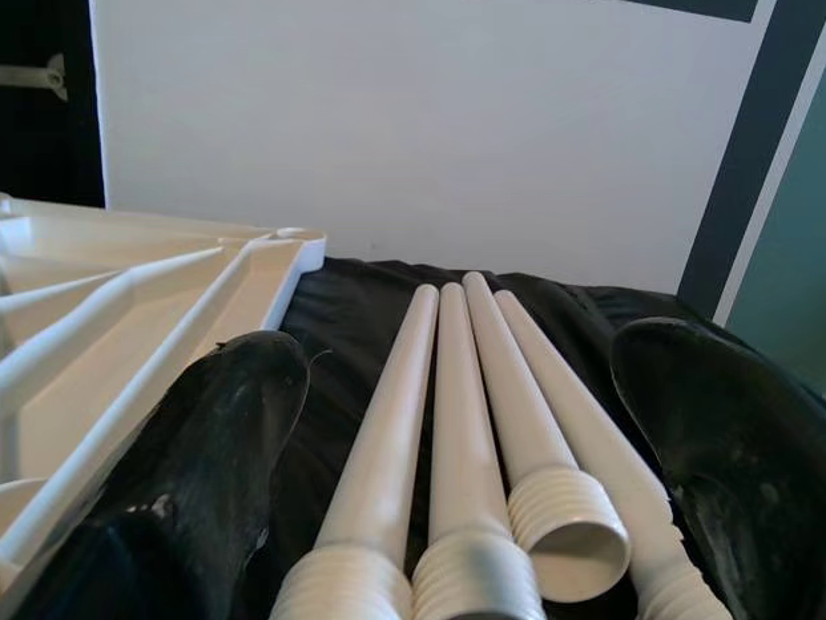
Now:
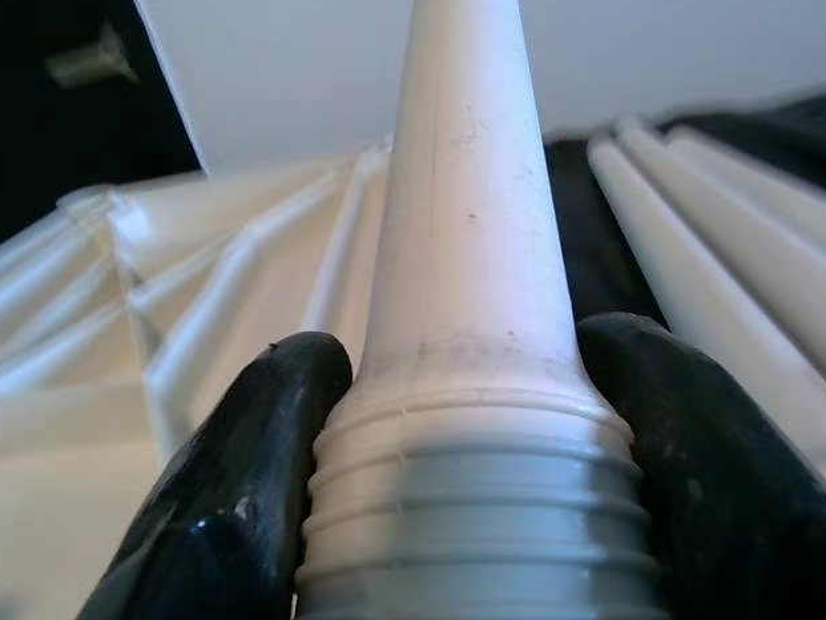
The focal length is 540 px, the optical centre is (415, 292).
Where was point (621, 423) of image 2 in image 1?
on the gripper
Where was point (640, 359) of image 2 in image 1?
on the gripper
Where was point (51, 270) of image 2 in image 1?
out of view
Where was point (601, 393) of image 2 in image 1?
on the gripper
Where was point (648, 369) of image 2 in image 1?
on the gripper
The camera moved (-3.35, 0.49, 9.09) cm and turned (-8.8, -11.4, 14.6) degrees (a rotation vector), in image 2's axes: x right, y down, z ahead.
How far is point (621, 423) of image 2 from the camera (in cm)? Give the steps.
Same point in image 1: it moves with the camera, so can't triangulate
Depth ~ 6.8 cm
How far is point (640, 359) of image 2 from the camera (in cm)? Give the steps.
Same point in image 1: it moves with the camera, so can't triangulate
Depth ~ 7.0 cm
